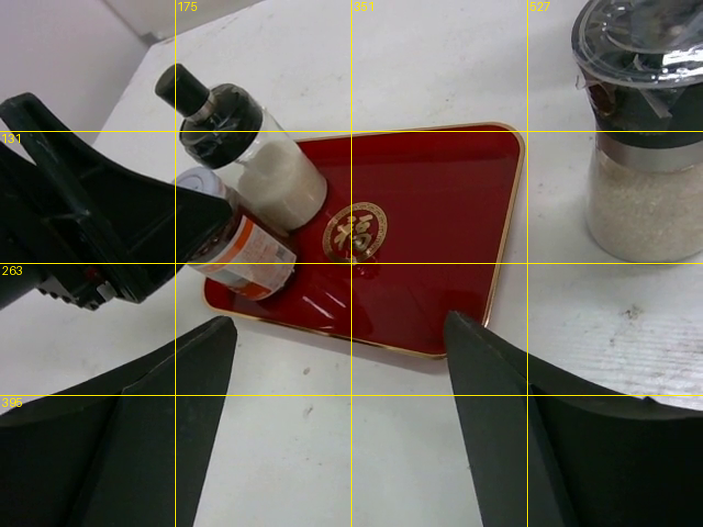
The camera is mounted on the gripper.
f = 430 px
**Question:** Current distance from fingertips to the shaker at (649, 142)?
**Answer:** 13.2 centimetres

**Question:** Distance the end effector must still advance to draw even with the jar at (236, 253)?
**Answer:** 11.0 centimetres

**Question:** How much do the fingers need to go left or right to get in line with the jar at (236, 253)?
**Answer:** left 7.1 centimetres

